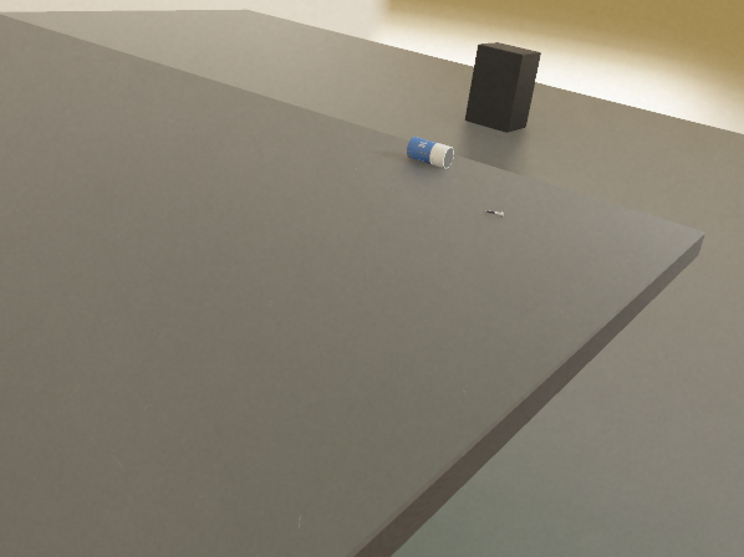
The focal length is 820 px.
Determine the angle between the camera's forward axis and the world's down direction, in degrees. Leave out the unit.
66

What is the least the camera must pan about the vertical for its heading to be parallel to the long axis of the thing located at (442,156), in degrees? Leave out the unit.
60

